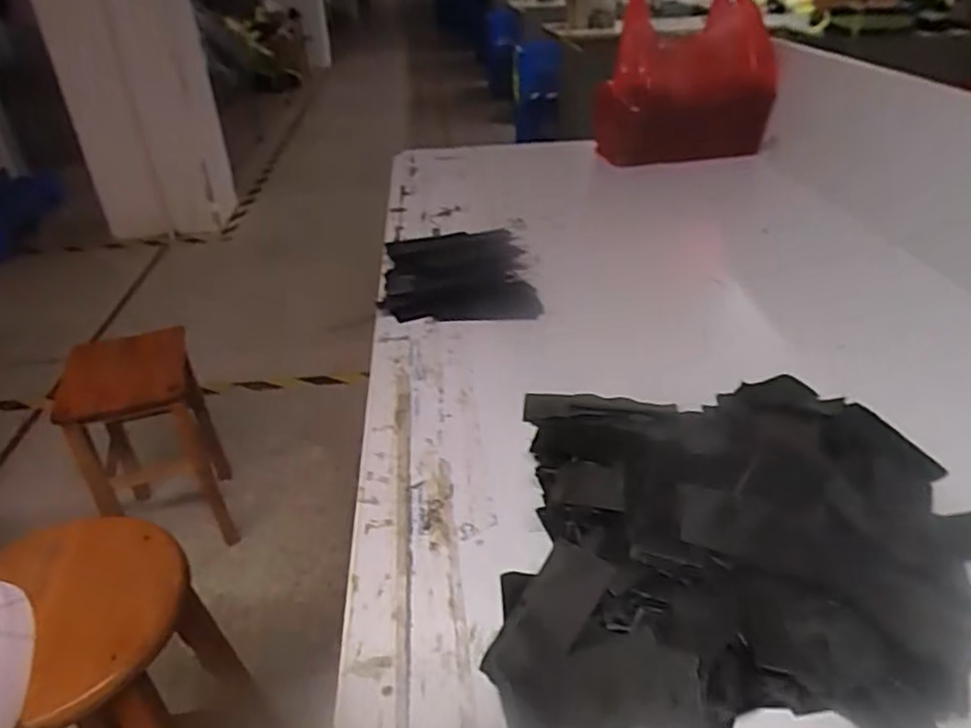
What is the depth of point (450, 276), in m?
1.047
